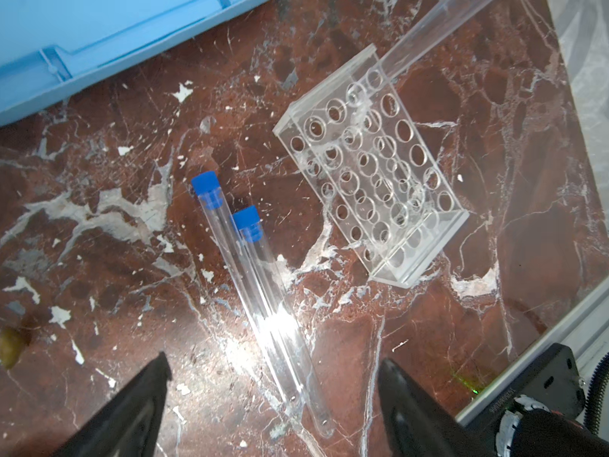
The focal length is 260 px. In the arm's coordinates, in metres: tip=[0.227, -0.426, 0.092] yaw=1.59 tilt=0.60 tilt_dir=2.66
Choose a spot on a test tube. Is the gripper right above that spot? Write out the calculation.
Test tube: at (281, 324)
Where the gripper would land: (231, 315)
Gap right in the picture ≈ 0.036 m
Gap up in the picture ≈ -0.009 m
Picture right, in the arm's axes = (cos(yaw), sin(yaw)) = (cos(1.59), sin(1.59)) = (-0.019, 1.000)
Picture up, in the arm's axes = (-sin(yaw), cos(yaw)) = (-1.000, -0.019)
Move = gap right · picture right + gap up · picture up = 0.036 · (-0.019, 1.000) + (-0.009) · (-1.000, -0.019) = (0.008, 0.036) m
New position = tip + move = (0.227, -0.426) + (0.008, 0.036) = (0.235, -0.390) m
Distance to move = √(0.008² + 0.036²) = 0.037 m
Lined up (within 0.02 m)? 0.037 ≥ 0.02, so no
